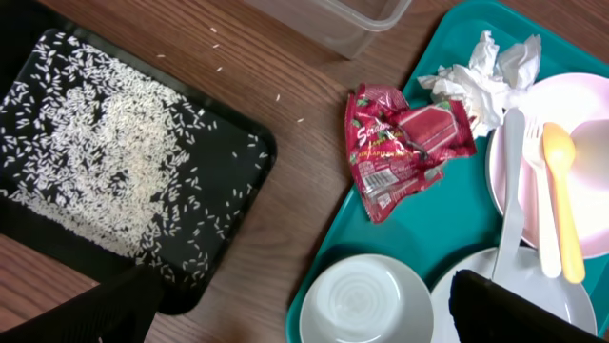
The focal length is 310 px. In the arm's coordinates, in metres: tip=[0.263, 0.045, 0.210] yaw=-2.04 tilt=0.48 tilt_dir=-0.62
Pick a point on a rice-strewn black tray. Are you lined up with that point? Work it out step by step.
Rice-strewn black tray: pixel (233, 151)
Going straight down, the gripper lands at: (287, 208)
Gap right in the picture ≈ -0.054 m
Gap up in the picture ≈ 0.057 m
Picture right, in the arm's axes = (cos(yaw), sin(yaw)) = (cos(-2.04), sin(-2.04)) = (-0.452, -0.892)
Picture up, in the arm's axes = (-sin(yaw), cos(yaw)) = (0.892, -0.452)
Move = gap right × picture right + gap up × picture up = -0.054 × (-0.452, -0.892) + 0.057 × (0.892, -0.452) = (0.075, 0.022) m
Goal = tip + move = (0.263, 0.045) + (0.075, 0.022) = (0.338, 0.067) m
Length of the move = √(0.075² + 0.022²) = 0.078 m
Lined up (within 0.02 m)? 0.078 ≥ 0.02, so no
